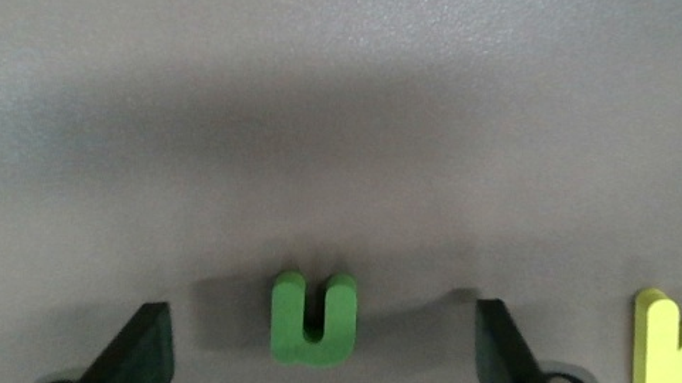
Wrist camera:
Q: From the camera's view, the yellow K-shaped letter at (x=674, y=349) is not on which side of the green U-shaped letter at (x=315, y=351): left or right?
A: Left.
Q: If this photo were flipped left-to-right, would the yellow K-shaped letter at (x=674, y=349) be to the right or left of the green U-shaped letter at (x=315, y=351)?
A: Left.
